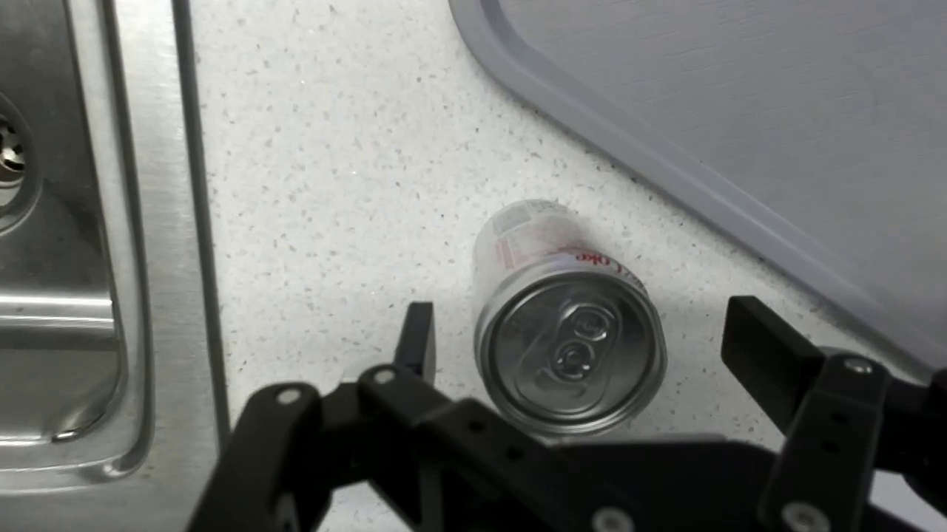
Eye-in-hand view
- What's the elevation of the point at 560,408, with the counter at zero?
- 4.1 in
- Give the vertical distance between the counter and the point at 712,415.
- 0.0 in
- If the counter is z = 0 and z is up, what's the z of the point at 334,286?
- 0.0 in
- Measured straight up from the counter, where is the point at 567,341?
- 4.0 in
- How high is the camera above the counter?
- 9.7 in
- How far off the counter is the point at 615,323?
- 4.0 in
